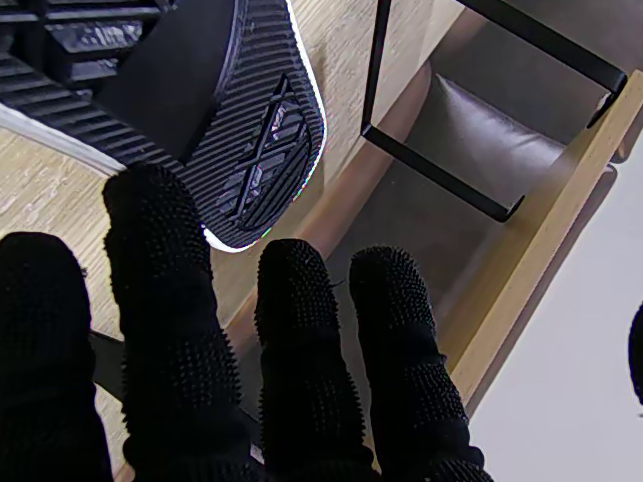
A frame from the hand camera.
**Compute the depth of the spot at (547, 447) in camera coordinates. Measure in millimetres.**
460 mm

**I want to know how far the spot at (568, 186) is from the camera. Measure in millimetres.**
285 mm

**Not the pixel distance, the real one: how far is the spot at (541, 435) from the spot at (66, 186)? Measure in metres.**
0.430 m

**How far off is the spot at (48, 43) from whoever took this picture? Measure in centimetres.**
8.1 cm

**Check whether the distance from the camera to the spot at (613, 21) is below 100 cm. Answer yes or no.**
yes

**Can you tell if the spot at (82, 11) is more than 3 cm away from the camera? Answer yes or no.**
yes

